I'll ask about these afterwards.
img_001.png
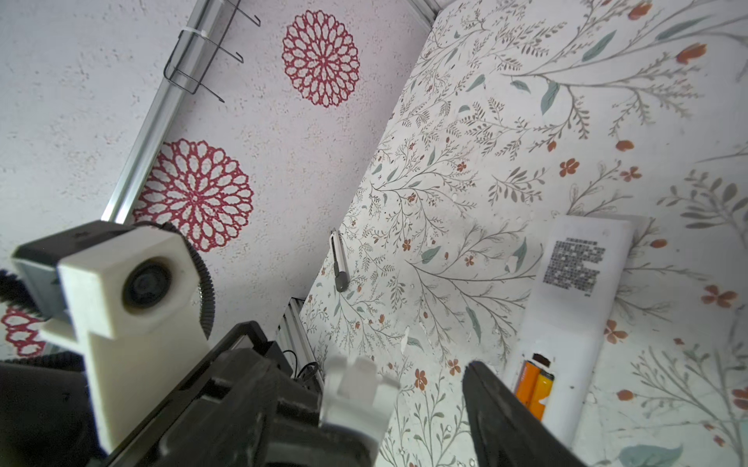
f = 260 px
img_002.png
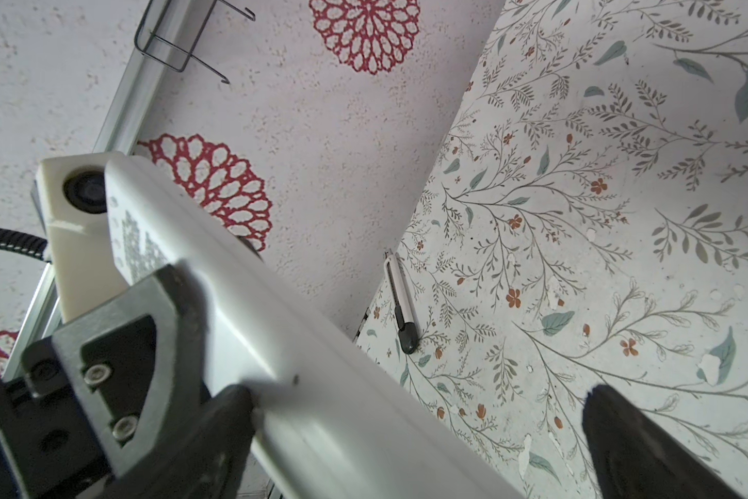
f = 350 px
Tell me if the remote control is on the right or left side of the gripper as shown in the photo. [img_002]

left

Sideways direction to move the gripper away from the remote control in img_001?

left

